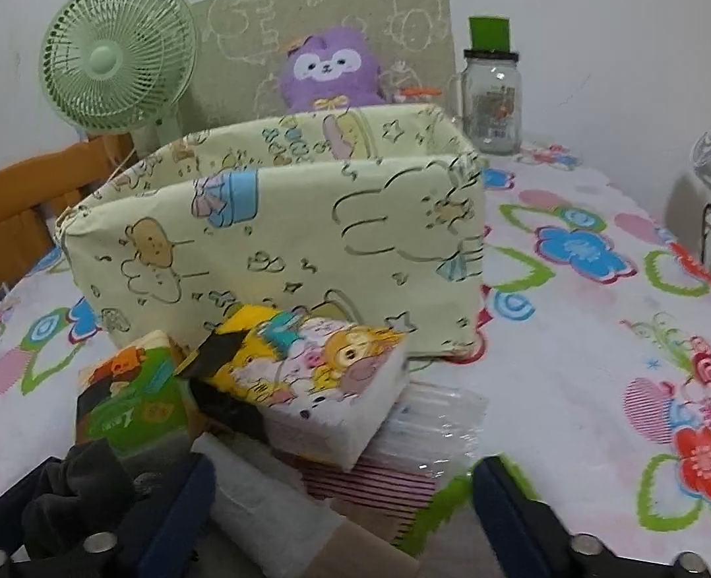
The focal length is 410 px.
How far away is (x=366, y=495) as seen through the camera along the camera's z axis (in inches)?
5.34

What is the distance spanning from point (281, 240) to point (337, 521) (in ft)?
0.34

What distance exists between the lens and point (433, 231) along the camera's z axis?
0.494ft

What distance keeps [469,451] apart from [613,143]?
2.228ft

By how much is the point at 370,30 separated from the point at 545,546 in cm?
64.9

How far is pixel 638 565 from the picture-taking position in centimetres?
5.3

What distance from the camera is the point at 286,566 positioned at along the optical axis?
0.312ft

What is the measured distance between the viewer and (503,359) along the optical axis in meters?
0.19

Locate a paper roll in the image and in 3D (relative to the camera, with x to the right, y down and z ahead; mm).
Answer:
[320, 543], at (-10, 71, 99)

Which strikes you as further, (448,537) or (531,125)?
(531,125)

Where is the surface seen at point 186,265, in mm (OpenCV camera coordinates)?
(-72, -12, 163)

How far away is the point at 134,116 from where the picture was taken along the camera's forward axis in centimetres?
42.0

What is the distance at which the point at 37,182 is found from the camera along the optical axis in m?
0.63

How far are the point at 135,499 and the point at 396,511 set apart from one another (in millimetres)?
90

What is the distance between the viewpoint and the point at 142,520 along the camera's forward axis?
0.230 feet

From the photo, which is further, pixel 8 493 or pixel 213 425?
pixel 213 425

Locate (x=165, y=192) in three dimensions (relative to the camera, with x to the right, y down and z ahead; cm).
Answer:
(-7.4, -4.1, 14.7)

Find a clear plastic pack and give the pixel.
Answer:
(426, 431)

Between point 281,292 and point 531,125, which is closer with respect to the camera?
point 281,292
